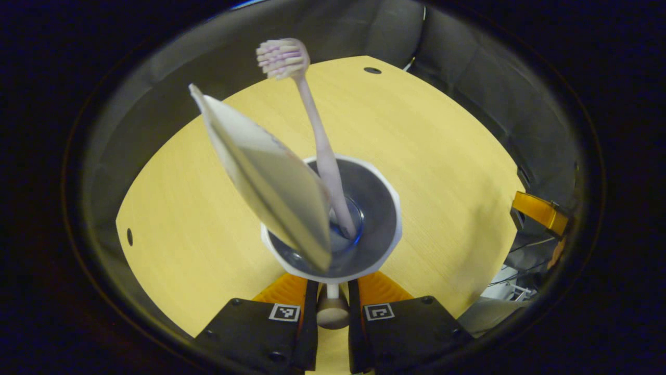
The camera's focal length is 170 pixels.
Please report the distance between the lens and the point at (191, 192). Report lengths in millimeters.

280 millimeters.

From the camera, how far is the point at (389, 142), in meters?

0.325 meters.

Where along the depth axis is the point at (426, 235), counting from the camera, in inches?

10.0 inches.

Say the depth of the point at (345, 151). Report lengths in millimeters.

315 millimeters.

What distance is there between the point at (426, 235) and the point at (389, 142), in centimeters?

22.4 centimeters.

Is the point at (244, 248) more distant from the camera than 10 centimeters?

Yes.

